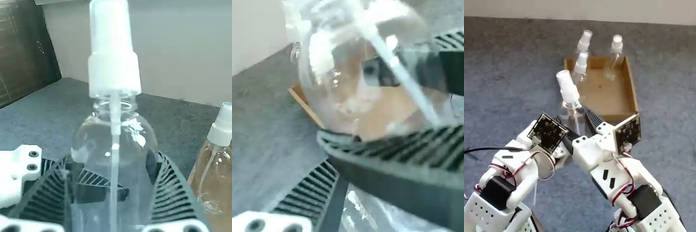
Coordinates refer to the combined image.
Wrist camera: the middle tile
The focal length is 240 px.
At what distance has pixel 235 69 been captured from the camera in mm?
441

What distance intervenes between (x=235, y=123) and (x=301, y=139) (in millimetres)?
123

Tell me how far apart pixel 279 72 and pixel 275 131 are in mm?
132

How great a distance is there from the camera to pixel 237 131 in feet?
1.18

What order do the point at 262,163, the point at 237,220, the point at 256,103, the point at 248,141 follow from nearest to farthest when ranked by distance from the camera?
the point at 237,220 → the point at 262,163 → the point at 248,141 → the point at 256,103

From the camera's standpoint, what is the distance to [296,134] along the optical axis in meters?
0.33

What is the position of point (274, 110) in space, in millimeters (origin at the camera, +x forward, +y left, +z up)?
(370, 112, 9)

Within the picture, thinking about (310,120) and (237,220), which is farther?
(310,120)

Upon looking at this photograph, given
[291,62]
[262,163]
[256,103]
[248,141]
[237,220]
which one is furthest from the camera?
[291,62]

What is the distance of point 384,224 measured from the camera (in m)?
0.23

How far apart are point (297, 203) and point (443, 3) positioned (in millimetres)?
472

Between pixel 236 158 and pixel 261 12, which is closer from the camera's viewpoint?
pixel 236 158

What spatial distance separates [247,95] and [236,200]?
0.603ft

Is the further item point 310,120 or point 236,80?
point 236,80

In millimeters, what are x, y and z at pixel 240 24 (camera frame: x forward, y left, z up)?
(403, 177, 151)

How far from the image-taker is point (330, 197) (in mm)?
95

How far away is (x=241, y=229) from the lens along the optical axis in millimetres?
75

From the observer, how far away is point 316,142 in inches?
12.27

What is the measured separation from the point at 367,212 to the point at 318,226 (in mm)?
171

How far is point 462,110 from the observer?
28.6cm

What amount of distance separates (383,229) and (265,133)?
208 millimetres

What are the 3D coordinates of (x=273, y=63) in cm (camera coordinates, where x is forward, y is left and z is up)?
(44.9, 13.7, 9.7)

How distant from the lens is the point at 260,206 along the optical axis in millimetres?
275
